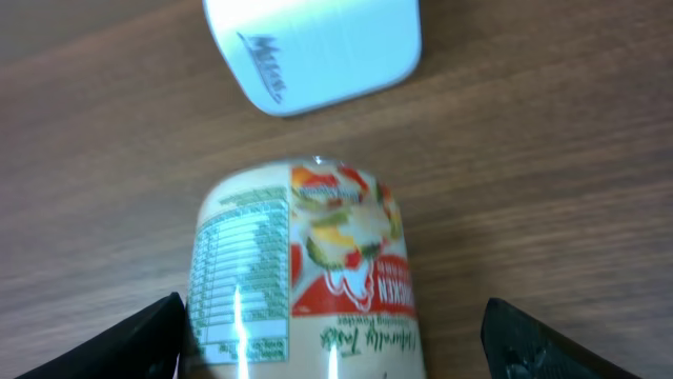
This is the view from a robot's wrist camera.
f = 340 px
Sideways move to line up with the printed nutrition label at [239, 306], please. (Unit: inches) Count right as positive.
-0.8

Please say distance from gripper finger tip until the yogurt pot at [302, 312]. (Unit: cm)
2.6

